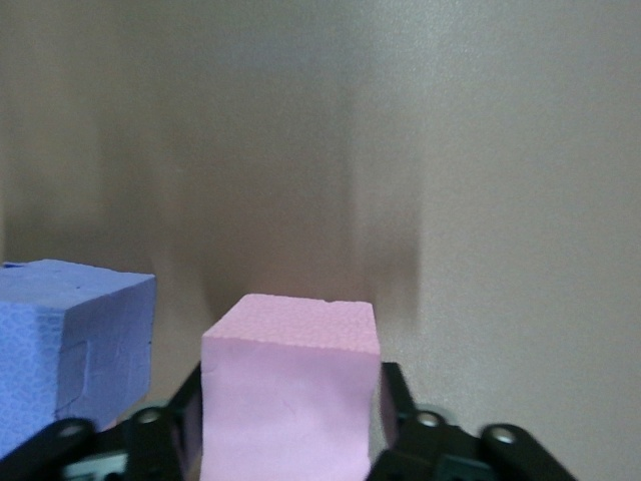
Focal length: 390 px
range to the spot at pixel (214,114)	0.18 m.
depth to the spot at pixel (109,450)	0.10 m.
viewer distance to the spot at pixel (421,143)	0.17 m.
